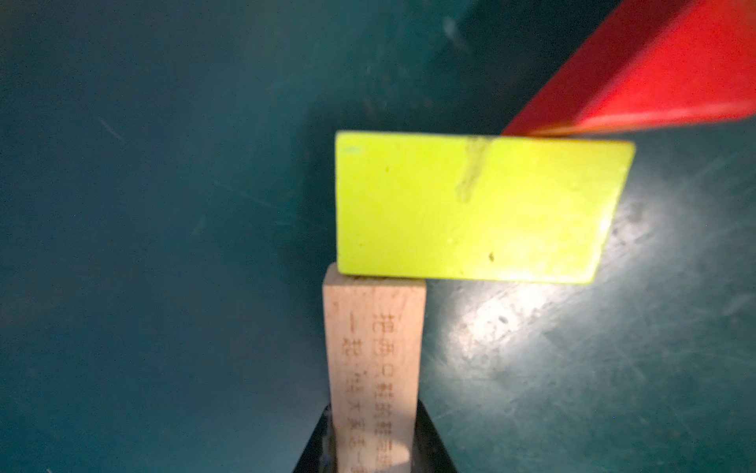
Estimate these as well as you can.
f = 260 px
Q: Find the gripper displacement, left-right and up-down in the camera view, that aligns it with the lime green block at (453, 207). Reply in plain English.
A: To aim the arm at the lime green block, jog it 17 mm to the right and 69 mm up.
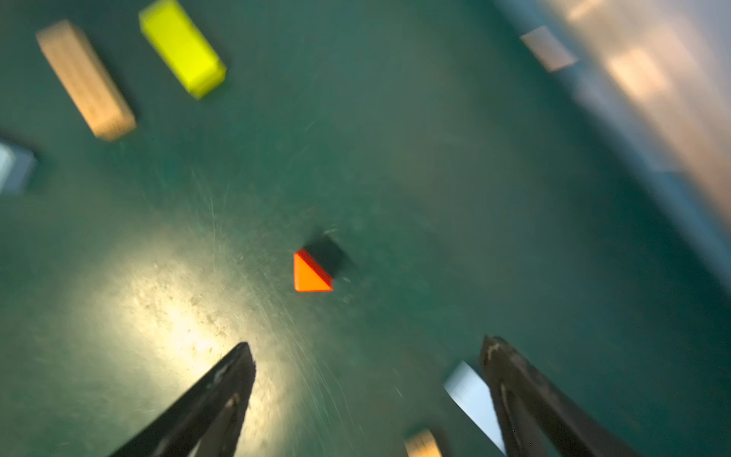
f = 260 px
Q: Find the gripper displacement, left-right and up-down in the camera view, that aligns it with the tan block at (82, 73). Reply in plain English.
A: To aim the arm at the tan block at (82, 73), jog it 230 mm to the left and 96 mm up.
